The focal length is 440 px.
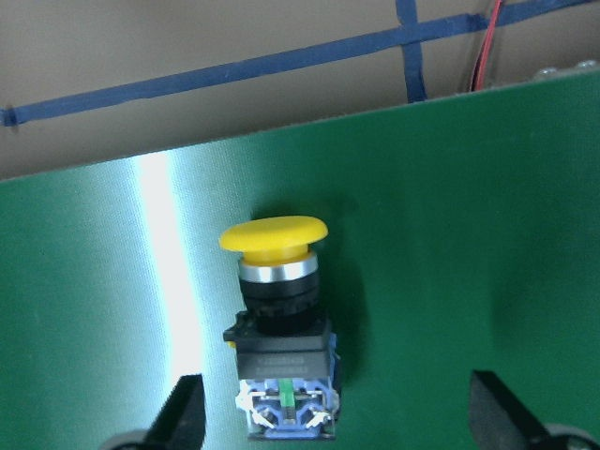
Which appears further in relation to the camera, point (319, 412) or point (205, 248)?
point (205, 248)

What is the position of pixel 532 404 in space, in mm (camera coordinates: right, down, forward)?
(91, 71, 171)

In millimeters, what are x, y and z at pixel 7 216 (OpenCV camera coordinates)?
(-131, -4, 192)

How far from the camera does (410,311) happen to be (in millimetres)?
175

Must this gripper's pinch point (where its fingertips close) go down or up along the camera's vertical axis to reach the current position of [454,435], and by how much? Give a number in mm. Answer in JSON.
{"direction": "down", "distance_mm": 27}

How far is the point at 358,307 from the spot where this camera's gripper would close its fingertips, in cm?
3.2

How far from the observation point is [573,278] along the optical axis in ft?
0.545

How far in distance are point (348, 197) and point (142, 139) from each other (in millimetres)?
142

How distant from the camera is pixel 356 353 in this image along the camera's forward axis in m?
0.179

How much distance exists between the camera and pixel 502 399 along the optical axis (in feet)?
0.403

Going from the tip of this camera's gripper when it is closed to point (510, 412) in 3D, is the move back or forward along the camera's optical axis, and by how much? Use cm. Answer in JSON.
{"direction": "back", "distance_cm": 4.3}

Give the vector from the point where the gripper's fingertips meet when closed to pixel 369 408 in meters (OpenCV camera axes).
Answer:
(0.016, 0.018, 0.020)

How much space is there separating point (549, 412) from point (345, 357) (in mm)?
82

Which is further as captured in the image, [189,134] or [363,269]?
[189,134]

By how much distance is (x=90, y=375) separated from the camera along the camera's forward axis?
19.6cm

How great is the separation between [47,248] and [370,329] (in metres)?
0.145

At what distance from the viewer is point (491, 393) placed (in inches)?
5.03

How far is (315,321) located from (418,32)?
162 millimetres

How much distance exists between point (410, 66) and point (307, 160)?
3.93 inches

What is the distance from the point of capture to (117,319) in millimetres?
192

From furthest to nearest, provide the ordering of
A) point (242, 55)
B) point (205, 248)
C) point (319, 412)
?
point (242, 55) → point (205, 248) → point (319, 412)

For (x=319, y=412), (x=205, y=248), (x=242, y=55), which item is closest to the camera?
(x=319, y=412)

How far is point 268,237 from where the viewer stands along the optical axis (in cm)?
15.4

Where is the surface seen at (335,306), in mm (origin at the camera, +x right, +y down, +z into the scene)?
(14, 33, 179)

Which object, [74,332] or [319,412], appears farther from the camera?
[74,332]

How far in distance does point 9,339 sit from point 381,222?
177mm

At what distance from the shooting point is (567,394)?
16.9 cm
